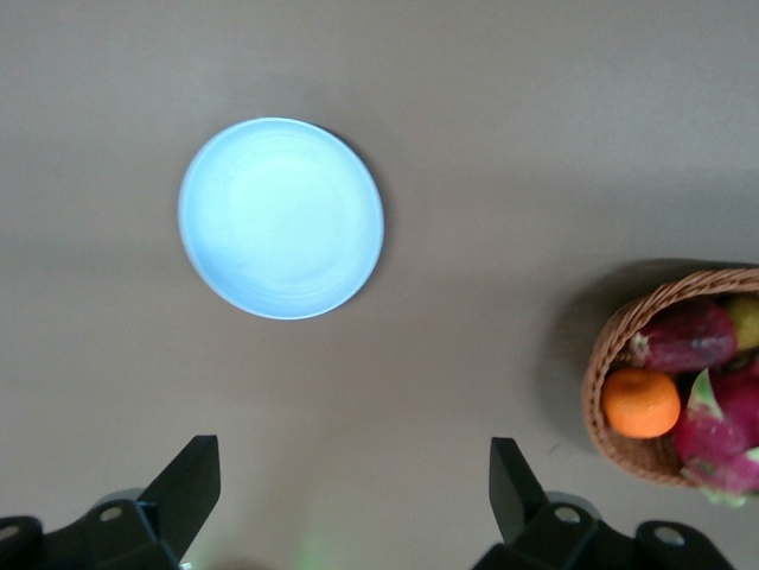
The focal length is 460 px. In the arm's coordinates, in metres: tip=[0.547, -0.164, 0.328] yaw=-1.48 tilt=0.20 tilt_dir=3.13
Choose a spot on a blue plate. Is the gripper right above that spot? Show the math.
Blue plate: at (282, 226)
Where the gripper would land: (379, 259)
Gap right in the image ≈ -0.097 m
Gap up in the image ≈ 0.037 m
Image right, in the arm's axes = (cos(yaw), sin(yaw)) = (cos(-1.48), sin(-1.48)) = (0.091, -0.996)
Image up, in the arm's axes = (-sin(yaw), cos(yaw)) = (0.996, 0.091)
Move = gap right · image right + gap up · image up = -0.097 · (0.091, -0.996) + 0.037 · (0.996, 0.091) = (0.028, 0.100) m
Target = tip + move = (0.547, -0.164) + (0.028, 0.100) = (0.575, -0.064) m
Distance to move = √(0.028² + 0.100²) = 0.104 m
Lined up (within 0.02 m)? 0.104 ≥ 0.02, so no
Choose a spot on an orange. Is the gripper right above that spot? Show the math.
Orange: at (638, 398)
Where the gripper would land: (379, 259)
Gap right in the image ≈ 0.250 m
Gap up in the image ≈ -0.125 m
Image right, in the arm's axes = (cos(yaw), sin(yaw)) = (cos(-1.48), sin(-1.48)) = (0.091, -0.996)
Image up, in the arm's axes = (-sin(yaw), cos(yaw)) = (0.996, 0.091)
Move = gap right · image right + gap up · image up = 0.250 · (0.091, -0.996) + (-0.125) · (0.996, 0.091) = (-0.102, -0.260) m
Target = tip + move = (0.547, -0.164) + (-0.102, -0.260) = (0.445, -0.424) m
Distance to move = √((-0.102)² + (-0.260)²) = 0.279 m
Lined up (within 0.02 m)? 0.279 ≥ 0.02, so no
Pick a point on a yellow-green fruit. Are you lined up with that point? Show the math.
Yellow-green fruit: at (741, 308)
Where the gripper would land: (379, 259)
Gap right in the image ≈ 0.341 m
Gap up in the image ≈ -0.040 m
Image right, in the arm's axes = (cos(yaw), sin(yaw)) = (cos(-1.48), sin(-1.48)) = (0.091, -0.996)
Image up, in the arm's axes = (-sin(yaw), cos(yaw)) = (0.996, 0.091)
Move = gap right · image right + gap up · image up = 0.341 · (0.091, -0.996) + (-0.040) · (0.996, 0.091) = (-0.009, -0.343) m
Target = tip + move = (0.547, -0.164) + (-0.009, -0.343) = (0.538, -0.507) m
Distance to move = √((-0.009)² + (-0.343)²) = 0.343 m
Lined up (within 0.02 m)? 0.343 ≥ 0.02, so no
